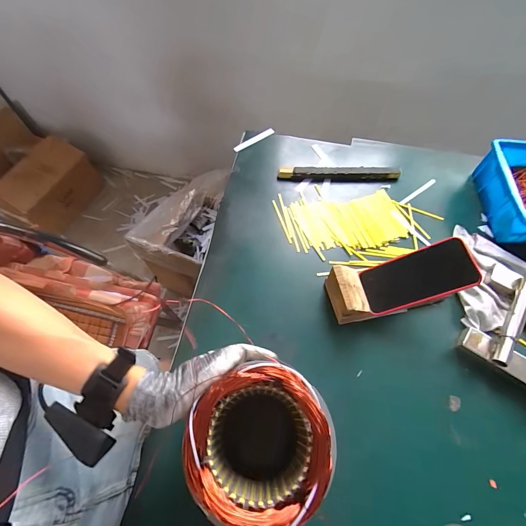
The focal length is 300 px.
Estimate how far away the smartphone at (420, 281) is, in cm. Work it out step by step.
Edges: (365, 297), (474, 258)
Physical size parallel to the image plane ≈ 18.4 cm
Apparent size = √((474 - 365)² + (297 - 258)²) = 116 px
Distance from the camera = focal length · physical size / apparent size = 300 · 18.4 / 116 = 47.6 cm
